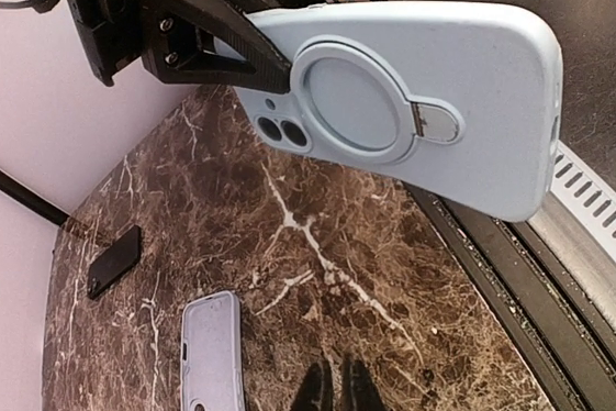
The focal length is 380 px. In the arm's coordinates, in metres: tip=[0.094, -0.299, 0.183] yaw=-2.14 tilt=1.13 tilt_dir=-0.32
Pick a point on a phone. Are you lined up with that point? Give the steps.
Phone: at (436, 97)
Where the gripper would land if lowered straight down: (461, 392)
Offset right in the image ≈ 0.044 m (measured parallel to the ground, though from here the point appears left of the landing spot)
Offset up in the image ≈ 0.073 m
Image right, in the arm's axes = (cos(yaw), sin(yaw)) = (cos(-2.14), sin(-2.14)) = (-0.539, -0.842)
Image up, in the arm's axes = (-sin(yaw), cos(yaw)) = (0.842, -0.539)
Move = offset right × image right + offset up × image up = 0.044 × (-0.539, -0.842) + 0.073 × (0.842, -0.539) = (0.038, -0.076) m
New position = tip + move = (0.094, -0.299) + (0.038, -0.076) = (0.132, -0.375) m
Distance to move = √(0.038² + (-0.076)²) = 0.085 m
Lined up (within 0.02 m)? 0.085 ≥ 0.02, so no
